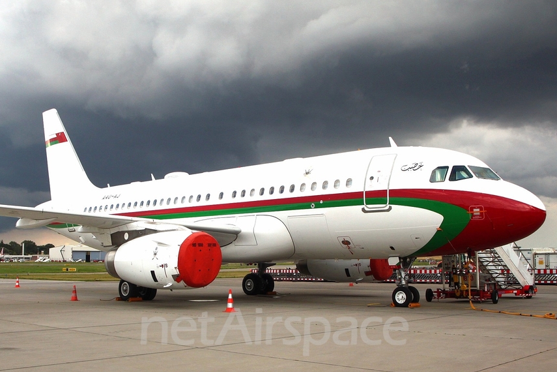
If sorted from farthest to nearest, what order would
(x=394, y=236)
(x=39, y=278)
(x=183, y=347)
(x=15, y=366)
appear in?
(x=39, y=278) > (x=394, y=236) > (x=183, y=347) > (x=15, y=366)

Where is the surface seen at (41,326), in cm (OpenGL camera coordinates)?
(-493, -292, -1132)

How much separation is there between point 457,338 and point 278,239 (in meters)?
7.96

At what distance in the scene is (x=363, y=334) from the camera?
983 cm

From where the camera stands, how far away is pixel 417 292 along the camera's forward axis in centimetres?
1518

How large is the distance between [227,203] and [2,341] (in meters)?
9.82

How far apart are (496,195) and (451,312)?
318 cm

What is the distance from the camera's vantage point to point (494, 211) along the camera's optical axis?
13467 millimetres

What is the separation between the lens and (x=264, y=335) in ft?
32.0

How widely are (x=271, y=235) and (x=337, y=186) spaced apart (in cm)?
270

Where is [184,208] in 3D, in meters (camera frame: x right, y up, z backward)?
(-3.44, -0.82, -19.87)

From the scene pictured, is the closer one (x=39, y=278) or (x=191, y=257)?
(x=191, y=257)

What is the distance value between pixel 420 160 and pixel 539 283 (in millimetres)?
20375

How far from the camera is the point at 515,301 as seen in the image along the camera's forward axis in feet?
60.7

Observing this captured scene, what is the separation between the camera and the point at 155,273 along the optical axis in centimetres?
1512

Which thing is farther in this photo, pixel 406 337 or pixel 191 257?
pixel 191 257

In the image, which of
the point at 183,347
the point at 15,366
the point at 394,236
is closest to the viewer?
the point at 15,366

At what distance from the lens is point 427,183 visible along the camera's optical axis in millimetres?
14195

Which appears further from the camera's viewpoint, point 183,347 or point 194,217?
point 194,217

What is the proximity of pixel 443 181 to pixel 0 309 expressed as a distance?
12.5 m

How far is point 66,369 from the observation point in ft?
22.8

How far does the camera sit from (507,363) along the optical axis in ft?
23.6

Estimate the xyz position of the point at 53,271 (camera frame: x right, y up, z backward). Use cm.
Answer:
(-2497, -945, -6052)
